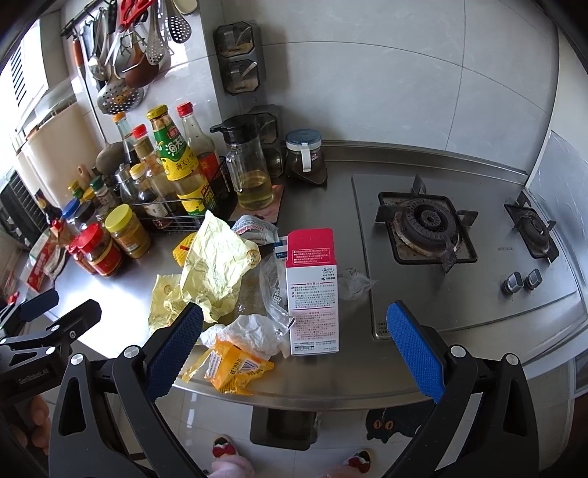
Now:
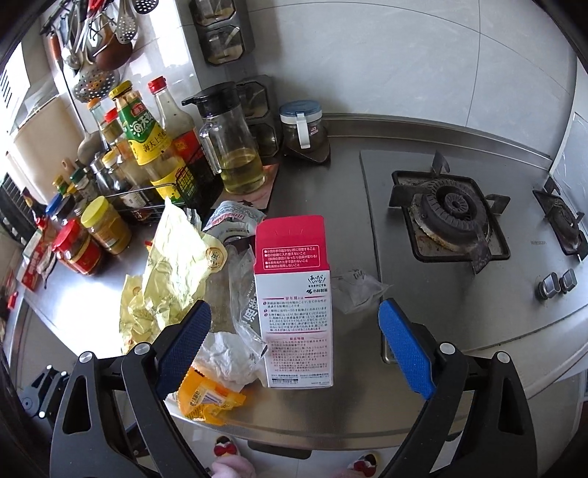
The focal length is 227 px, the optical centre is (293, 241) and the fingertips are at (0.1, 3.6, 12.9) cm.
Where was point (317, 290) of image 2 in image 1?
[328, 278]
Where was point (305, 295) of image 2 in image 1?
[320, 281]
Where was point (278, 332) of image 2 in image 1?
[301, 309]
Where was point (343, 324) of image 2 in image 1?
[343, 308]
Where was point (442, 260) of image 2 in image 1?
[418, 263]
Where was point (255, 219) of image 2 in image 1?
[271, 230]
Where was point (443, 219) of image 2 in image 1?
[418, 231]
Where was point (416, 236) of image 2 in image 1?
[396, 245]
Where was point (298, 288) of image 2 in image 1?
[316, 276]
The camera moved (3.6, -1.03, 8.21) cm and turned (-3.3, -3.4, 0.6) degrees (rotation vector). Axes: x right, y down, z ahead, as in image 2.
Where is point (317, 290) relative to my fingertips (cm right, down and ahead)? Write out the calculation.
Match in image 1: (328, 278)
Lens distortion: small
With the camera's turn undone = (328, 278) rotated by (3.3, 3.4, -0.6) degrees = (342, 265)
Disparity in x = 342 - 317 = 25 px
Pixels from centre = 342 - 293 = 49 px
Depth = (focal length × move right - pixels from centre × move ahead) / disparity = (227 × 3.6 - 49 × 8.21) / 25 = (817.2 - 402.29) / 25 = 414.91 / 25 = 16.6 cm
Right of the camera = (x - centre x) × depth / focal length = (317 - 293) × 16.6 / 227 = 1.8 cm
Down from the camera = (y - centre y) × depth / focal length = (290 - 241) × 16.6 / 227 = 3.6 cm
From the fingertips = (right, down, depth) - fingertips = (1.8, 3.6, 16.6) - (0.1, 3.6, 12.9) = (1.7, 0.0, 3.7) cm
Between the fingers? no
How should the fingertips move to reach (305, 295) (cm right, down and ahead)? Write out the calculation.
Match in image 1: (320, 281)
Lens distortion: small
With the camera's turn undone = (320, 281) rotated by (3.3, 3.4, -0.6) degrees = (334, 268)
Disparity in x = 334 - 305 = 29 px
Pixels from centre = 334 - 293 = 41 px
Depth = (focal length × move right - pixels from centre × move ahead) / disparity = (227 × 3.6 - 41 × 8.21) / 29 = (817.2 - 336.61) / 29 = 480.59 / 29 = 16.6 cm
Right of the camera ≈ 0.9 cm
Down from the camera ≈ 4.1 cm
From the fingertips = (right, down, depth) - fingertips = (0.9, 4.1, 16.6) - (0.1, 3.6, 12.9) = (0.8, 0.5, 3.7) cm
Between the fingers? no
